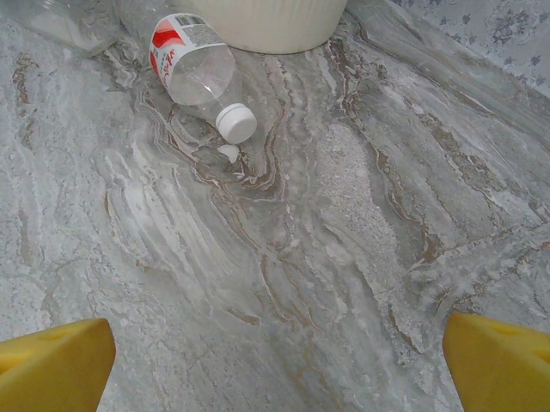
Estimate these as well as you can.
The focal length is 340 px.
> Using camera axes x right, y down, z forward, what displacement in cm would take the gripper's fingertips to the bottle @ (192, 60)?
-7.1, -15.7, 18.5
